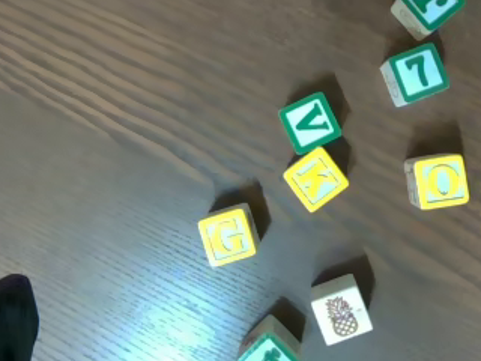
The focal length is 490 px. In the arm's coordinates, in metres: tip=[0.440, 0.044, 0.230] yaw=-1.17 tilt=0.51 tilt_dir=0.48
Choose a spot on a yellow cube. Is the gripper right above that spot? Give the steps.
Yellow cube: pixel (317, 182)
Spot straight below the gripper: (278, 199)
Offset right in the picture ≈ 0.024 m
Offset up in the picture ≈ 0.013 m
Picture right, in the arm's axes = (cos(yaw), sin(yaw)) = (cos(-1.17), sin(-1.17)) = (0.390, -0.921)
Picture up, in the arm's axes = (-sin(yaw), cos(yaw)) = (0.921, 0.390)
Move = offset right × picture right + offset up × picture up = 0.024 × (0.390, -0.921) + 0.013 × (0.921, 0.390) = (0.021, -0.017) m
New position = tip + move = (0.440, 0.044) + (0.021, -0.017) = (0.461, 0.027) m
Distance to move = √(0.021² + (-0.017)²) = 0.027 m
Lined up (within 0.02 m)? 0.027 ≥ 0.02, so no
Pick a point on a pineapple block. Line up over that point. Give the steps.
Pineapple block: pixel (338, 304)
Spot straight below the gripper: (278, 199)
Offset right in the picture ≈ 0.037 m
Offset up in the picture ≈ -0.060 m
Picture right, in the arm's axes = (cos(yaw), sin(yaw)) = (cos(-1.17), sin(-1.17)) = (0.390, -0.921)
Picture up, in the arm's axes = (-sin(yaw), cos(yaw)) = (0.921, 0.390)
Move = offset right × picture right + offset up × picture up = 0.037 × (0.390, -0.921) + (-0.060) × (0.921, 0.390) = (-0.041, -0.057) m
New position = tip + move = (0.440, 0.044) + (-0.041, -0.057) = (0.399, -0.013) m
Distance to move = √((-0.041)² + (-0.057)²) = 0.070 m
Lined up before the move (within 0.02 m)? 0.070 ≥ 0.02, so no
